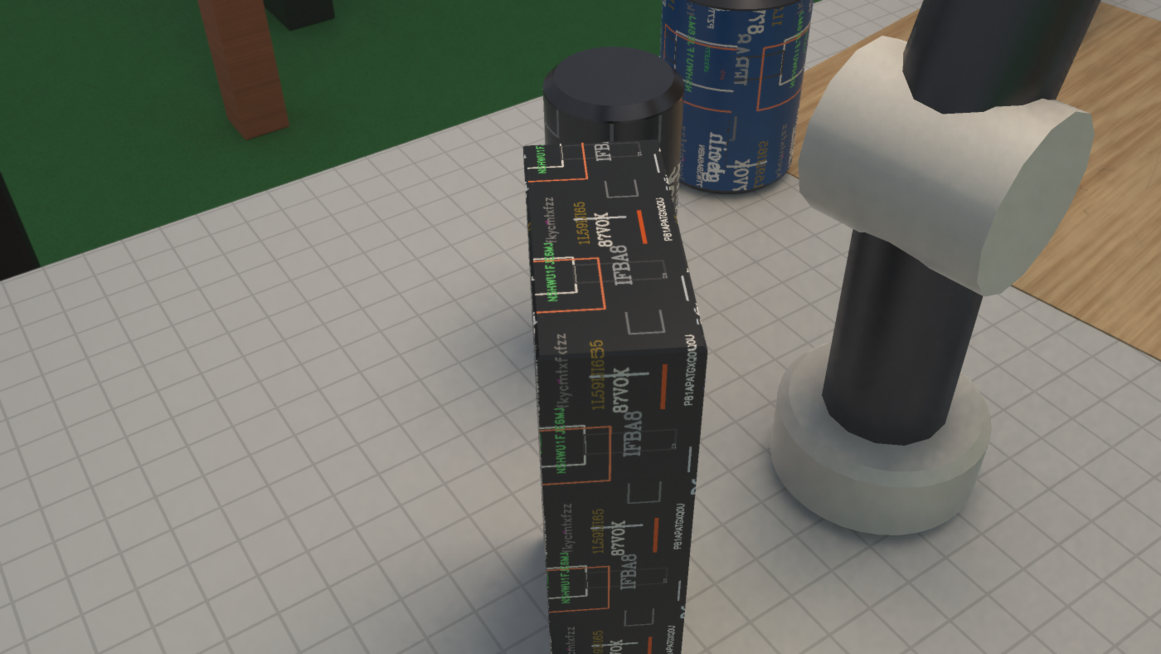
The scene depth at the box near (613, 394) is 24.8 centimeters.
The scene depth at pixel (862, 159) is 33.7 centimeters.
The scene depth at pixel (934, 449) is 40.2 centimeters.
The scene depth at pixel (838, 232) is 56.0 centimeters.
The scene depth at pixel (774, 515) is 42.4 centimeters.
The scene depth at pixel (860, 114) is 33.7 centimeters.
Along the camera's viewing axis, pixel (813, 201) is 36.5 centimeters out.
